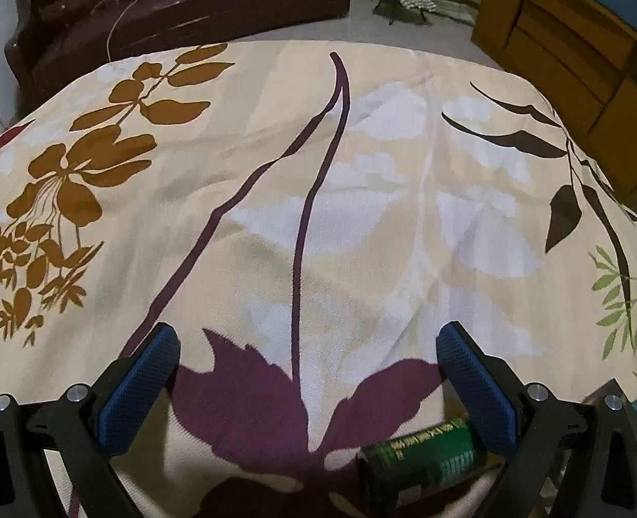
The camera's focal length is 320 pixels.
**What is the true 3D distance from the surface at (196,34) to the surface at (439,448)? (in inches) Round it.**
66 in

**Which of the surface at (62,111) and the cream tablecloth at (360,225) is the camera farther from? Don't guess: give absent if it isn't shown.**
the surface at (62,111)

